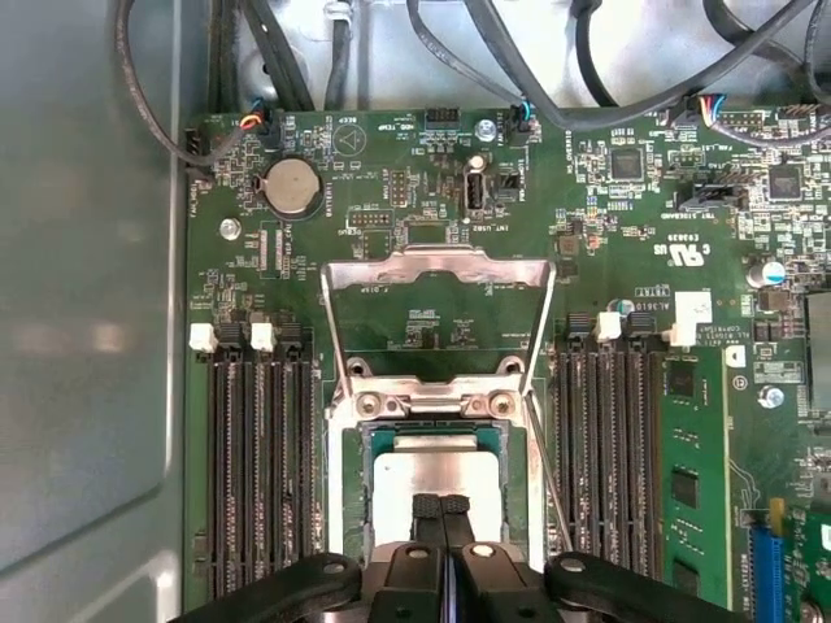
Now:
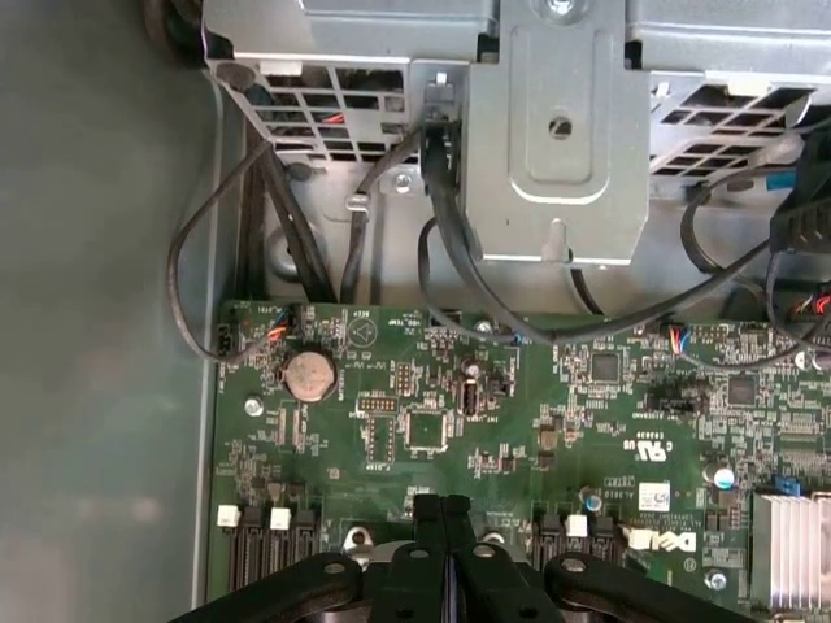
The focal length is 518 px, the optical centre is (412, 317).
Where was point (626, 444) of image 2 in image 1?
[657, 249]
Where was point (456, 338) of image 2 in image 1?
[455, 140]
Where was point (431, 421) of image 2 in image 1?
[433, 233]
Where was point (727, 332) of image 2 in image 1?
[763, 119]
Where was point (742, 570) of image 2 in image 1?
[800, 385]
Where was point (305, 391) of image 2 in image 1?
[287, 202]
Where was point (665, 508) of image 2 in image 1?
[707, 319]
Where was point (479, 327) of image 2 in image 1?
[481, 127]
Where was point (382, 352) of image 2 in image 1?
[373, 161]
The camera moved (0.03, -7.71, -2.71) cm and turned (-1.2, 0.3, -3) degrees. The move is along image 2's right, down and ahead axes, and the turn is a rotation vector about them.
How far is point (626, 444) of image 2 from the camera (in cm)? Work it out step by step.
Match in image 1: (657, 249)
Lens distortion: small
Without the rotation = (657, 249) rotated by (1.2, -0.3, 3) degrees = (658, 251)
Shift in y = 251 − 444 = -193 px
Pixels from centre = 251 − 317 = -66 px
Depth = (focal length × move down − pixels from centre × move ahead) / shift = (518 × (-7.71) − (-66) × (-2.71)) / (-193) = (-3993.78 − 178.86) / (-193) = -4172.64 / (-193) = 21.6 cm
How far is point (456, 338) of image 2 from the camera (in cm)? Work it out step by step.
Match in image 1: (455, 140)
Lens distortion: small
Without the rotation = (455, 140) rotated by (1.2, -0.3, 3) degrees = (462, 130)
Shift in y = 130 − 338 = -208 px
Pixels from centre = 130 − 317 = -187 px
Depth = (focal length × move down − pixels from centre × move ahead) / shift = (518 × (-7.71) − (-187) × (-2.71)) / (-208) = (-3993.78 − 506.77) / (-208) = -4500.55 / (-208) = 21.6 cm
